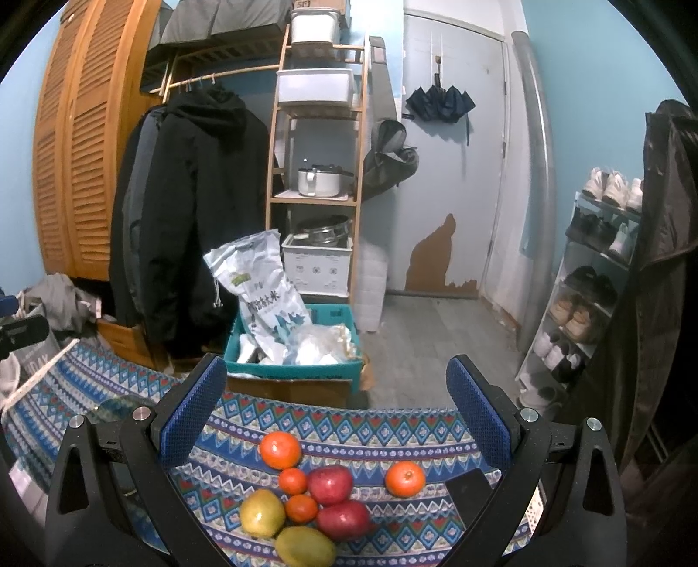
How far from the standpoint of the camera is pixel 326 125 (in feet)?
3.173

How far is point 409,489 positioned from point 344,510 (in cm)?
10.5

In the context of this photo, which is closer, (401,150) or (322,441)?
(322,441)

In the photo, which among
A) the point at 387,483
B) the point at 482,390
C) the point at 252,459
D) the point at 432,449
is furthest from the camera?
the point at 432,449

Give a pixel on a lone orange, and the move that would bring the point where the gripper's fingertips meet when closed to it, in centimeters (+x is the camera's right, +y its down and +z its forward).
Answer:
(404,479), offset (9.7, 25.3, 18.1)

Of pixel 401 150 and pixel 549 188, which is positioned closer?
pixel 401 150

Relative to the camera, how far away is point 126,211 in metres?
0.584

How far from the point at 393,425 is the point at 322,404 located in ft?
0.966

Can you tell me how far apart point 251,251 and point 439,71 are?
60.84 inches

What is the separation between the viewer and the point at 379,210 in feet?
3.645

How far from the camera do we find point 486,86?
1.188m

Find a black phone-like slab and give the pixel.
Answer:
(469, 489)

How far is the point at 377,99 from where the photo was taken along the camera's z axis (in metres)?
0.739

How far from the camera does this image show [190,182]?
622mm

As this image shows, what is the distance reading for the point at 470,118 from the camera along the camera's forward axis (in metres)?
1.296

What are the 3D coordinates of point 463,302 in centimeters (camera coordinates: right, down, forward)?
(88.2, 13.8, 173.3)

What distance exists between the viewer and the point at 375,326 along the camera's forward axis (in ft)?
4.428

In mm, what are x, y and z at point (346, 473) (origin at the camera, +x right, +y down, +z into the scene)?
(13, 270, 313)

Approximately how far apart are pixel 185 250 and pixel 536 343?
1328mm
